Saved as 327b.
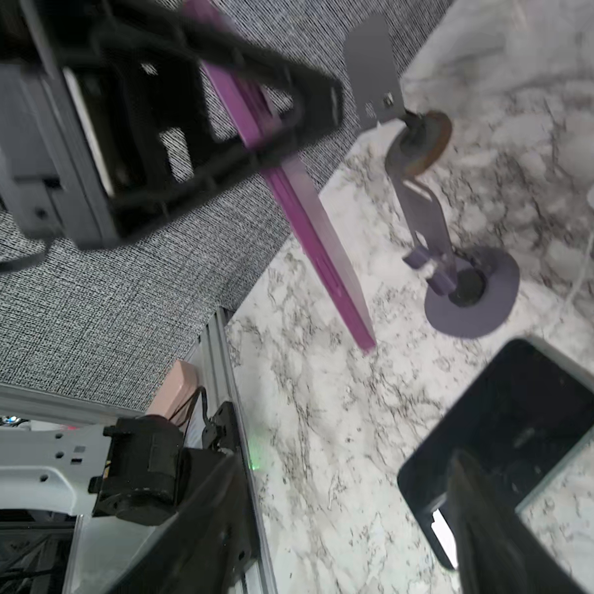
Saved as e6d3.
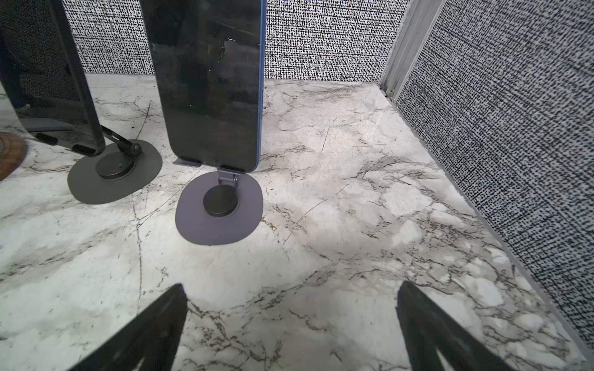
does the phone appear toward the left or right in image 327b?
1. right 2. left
1
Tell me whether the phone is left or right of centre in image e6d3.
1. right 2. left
2
